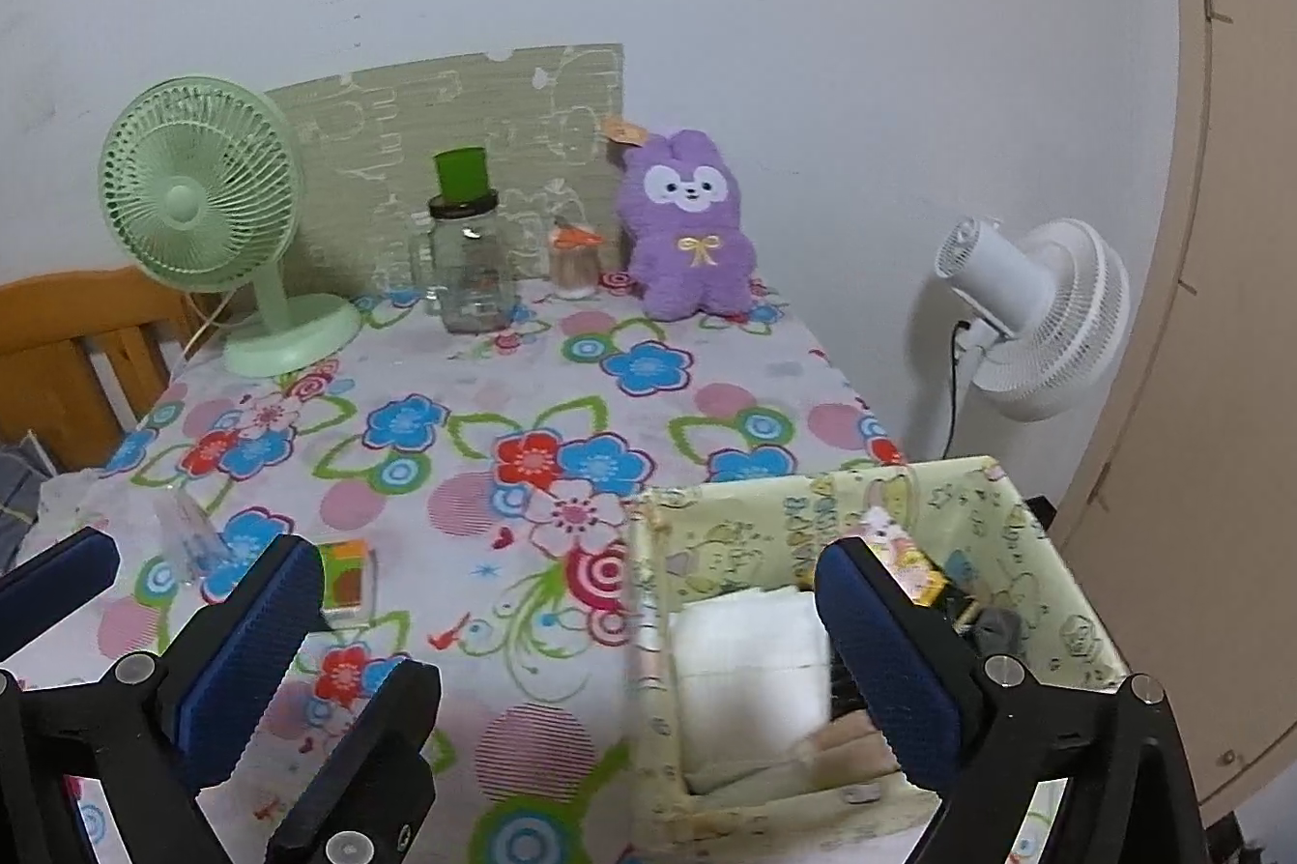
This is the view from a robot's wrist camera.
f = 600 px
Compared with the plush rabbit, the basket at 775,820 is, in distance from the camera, closer.
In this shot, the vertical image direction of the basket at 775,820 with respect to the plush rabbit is down.
